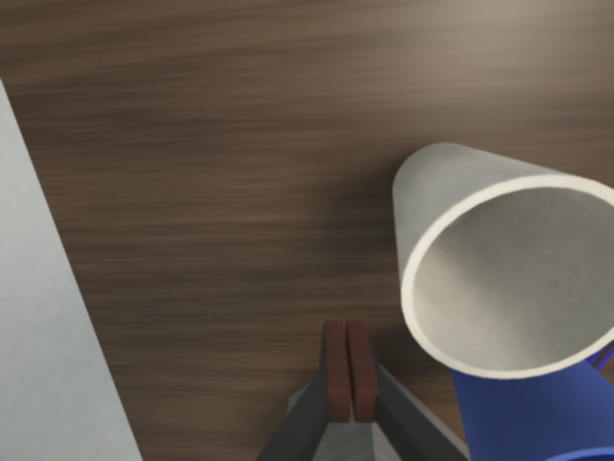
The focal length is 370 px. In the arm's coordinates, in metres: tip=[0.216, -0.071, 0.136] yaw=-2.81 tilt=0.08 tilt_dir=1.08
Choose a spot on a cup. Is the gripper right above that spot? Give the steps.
Cup: pixel (503, 261)
Going straight down, the gripper lands at: (341, 244)
Error right in the picture ≈ 0.066 m
Error up in the picture ≈ 0.014 m, after correcting for the viewing angle (in raw pixels, the point is below the landing spot)
Picture right, in the arm's axes = (cos(yaw), sin(yaw)) = (cos(-2.81), sin(-2.81)) = (-0.946, -0.326)
Picture up, in the arm's axes = (-sin(yaw), cos(yaw)) = (0.326, -0.946)
Move = error right · picture right + error up · picture up = 0.066 · (-0.946, -0.326) + 0.014 · (0.326, -0.946) = (-0.058, -0.035) m
Goal = tip + move = (0.216, -0.071) + (-0.058, -0.035) = (0.158, -0.106) m
Distance to move = √((-0.058)² + (-0.035)²) = 0.068 m
Lined up (within 0.02 m)? 0.068 ≥ 0.02, so no
